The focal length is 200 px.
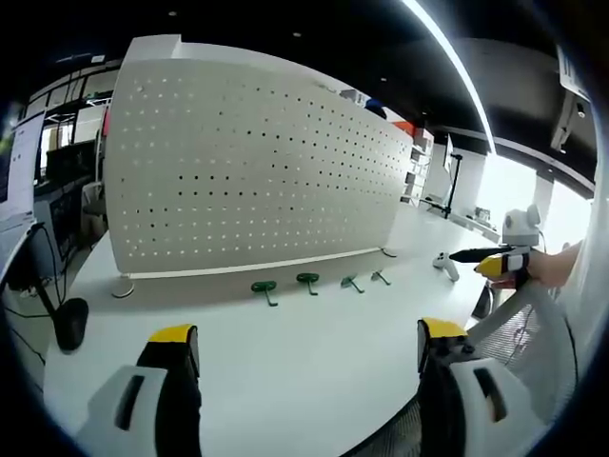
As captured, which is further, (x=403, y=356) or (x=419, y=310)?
(x=419, y=310)

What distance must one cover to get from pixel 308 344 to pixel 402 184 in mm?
517

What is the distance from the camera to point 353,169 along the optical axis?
0.43m

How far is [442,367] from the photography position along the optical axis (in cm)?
5.4

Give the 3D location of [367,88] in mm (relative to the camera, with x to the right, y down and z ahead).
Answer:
(1094, -2600, 2823)

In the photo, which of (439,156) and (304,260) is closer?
(304,260)

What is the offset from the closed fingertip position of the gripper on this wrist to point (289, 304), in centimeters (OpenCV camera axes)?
(-2.6, 6.9, 19.6)

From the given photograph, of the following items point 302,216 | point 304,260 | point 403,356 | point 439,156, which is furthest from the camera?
point 439,156

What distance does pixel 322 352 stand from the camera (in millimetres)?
236

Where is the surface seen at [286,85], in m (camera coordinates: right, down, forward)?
(-0.035, -0.253, 0.278)

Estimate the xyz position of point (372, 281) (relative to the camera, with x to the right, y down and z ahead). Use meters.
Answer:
(0.148, 0.110, 0.430)

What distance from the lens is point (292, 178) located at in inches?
14.28

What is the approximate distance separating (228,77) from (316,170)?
0.792ft

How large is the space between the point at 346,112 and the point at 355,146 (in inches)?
3.09

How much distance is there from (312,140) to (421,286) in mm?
422

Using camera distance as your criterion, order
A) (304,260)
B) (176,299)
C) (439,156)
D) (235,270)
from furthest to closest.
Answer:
(439,156) > (304,260) > (235,270) > (176,299)

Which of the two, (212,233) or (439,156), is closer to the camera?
(212,233)

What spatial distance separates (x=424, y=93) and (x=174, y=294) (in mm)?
4193

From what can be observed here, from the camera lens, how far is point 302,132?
0.33m

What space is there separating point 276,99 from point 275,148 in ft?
0.29

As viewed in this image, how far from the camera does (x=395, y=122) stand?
3.69 m

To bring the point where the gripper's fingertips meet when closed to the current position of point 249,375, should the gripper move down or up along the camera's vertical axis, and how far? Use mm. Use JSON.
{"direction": "down", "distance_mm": 114}

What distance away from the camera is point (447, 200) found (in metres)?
1.81

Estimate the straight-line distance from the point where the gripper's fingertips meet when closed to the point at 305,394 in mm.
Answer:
139

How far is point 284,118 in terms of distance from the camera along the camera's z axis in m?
0.31

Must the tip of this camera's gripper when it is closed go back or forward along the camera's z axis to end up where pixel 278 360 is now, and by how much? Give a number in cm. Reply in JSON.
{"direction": "forward", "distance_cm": 8.9}

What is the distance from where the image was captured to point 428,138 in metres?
4.05
